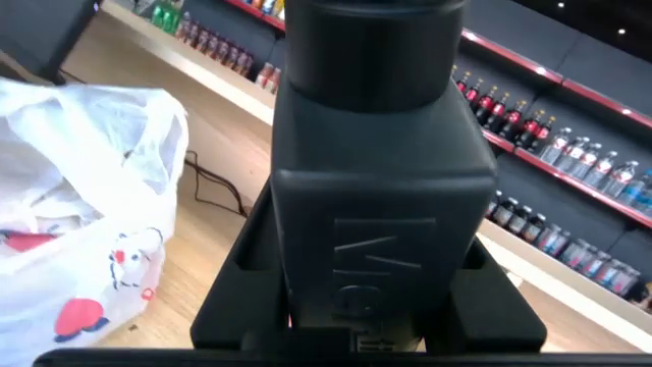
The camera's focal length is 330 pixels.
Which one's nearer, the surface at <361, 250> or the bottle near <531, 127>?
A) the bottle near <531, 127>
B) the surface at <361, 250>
B)
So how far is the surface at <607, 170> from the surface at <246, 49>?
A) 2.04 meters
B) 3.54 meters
A)
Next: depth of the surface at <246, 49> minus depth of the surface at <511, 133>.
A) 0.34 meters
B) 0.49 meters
A)
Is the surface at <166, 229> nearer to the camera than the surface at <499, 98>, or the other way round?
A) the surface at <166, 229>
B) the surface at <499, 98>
A)
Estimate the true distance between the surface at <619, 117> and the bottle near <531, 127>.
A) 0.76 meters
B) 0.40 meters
B)
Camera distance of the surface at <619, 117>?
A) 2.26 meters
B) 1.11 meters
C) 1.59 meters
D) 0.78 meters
C)
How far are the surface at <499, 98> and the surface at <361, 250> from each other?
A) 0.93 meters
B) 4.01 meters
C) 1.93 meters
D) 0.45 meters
C)
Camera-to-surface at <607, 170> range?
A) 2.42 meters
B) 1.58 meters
B)
